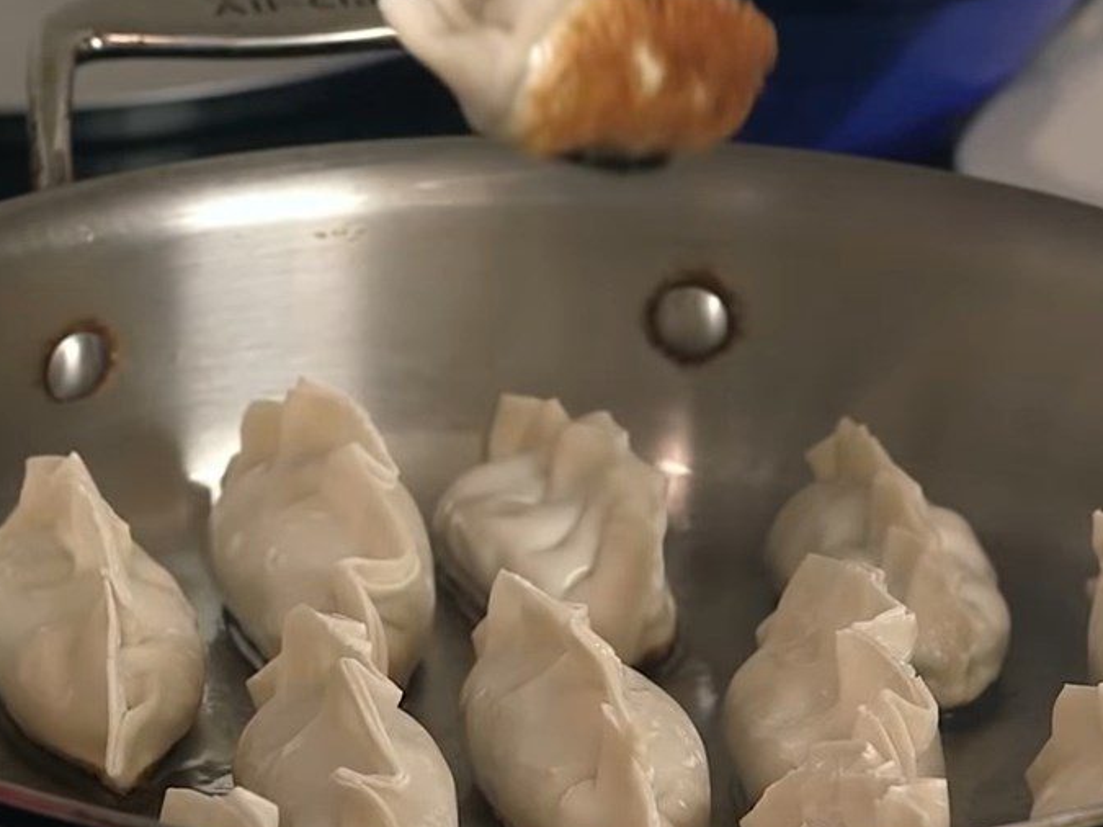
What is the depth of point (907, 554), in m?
0.74
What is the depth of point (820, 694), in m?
0.70
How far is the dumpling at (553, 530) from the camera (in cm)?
74.3
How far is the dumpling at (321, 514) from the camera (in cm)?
73.3
